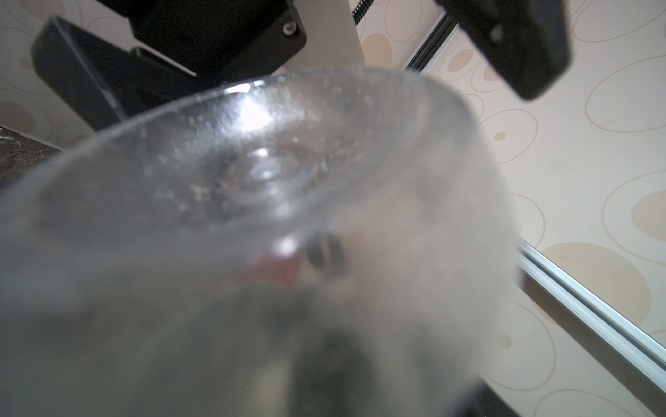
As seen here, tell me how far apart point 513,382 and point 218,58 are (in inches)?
17.69

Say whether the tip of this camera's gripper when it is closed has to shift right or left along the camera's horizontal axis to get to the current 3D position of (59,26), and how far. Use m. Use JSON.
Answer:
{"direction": "left", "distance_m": 0.079}

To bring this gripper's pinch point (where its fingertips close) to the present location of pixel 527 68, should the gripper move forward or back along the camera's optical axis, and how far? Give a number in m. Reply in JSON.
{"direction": "back", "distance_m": 0.041}

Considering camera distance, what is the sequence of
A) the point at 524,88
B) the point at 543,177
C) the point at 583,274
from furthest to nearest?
the point at 543,177
the point at 583,274
the point at 524,88

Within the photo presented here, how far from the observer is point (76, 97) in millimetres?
73

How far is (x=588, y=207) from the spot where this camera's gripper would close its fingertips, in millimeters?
404

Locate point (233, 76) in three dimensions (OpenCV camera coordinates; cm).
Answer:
(-4.7, -5.7, 11.0)

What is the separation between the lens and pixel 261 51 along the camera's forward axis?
0.349 ft

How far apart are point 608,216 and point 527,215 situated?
0.080 m

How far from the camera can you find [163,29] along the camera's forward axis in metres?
0.092

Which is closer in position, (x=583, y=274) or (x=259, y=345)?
(x=259, y=345)

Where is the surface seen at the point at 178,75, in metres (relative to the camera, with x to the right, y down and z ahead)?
(-0.066, -0.053, 0.100)

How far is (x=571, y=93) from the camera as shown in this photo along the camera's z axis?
1.207ft

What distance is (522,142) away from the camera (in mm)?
394

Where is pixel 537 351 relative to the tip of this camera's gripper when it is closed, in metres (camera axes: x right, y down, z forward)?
(0.264, 0.122, 0.204)

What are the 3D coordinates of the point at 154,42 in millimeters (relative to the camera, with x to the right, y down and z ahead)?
(-72, -62, 95)

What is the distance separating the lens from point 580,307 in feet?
0.859

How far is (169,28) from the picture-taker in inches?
3.64

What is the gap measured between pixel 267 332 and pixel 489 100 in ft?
1.872

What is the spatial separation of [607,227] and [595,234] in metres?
0.014

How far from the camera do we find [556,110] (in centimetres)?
37.4

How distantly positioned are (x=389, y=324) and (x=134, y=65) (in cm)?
13.1

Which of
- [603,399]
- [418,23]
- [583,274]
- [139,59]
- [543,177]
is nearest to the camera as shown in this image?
[139,59]

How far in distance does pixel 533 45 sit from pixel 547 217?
15.45 inches

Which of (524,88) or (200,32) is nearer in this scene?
(524,88)

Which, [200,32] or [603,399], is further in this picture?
[603,399]

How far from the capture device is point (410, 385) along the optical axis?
6.4 cm
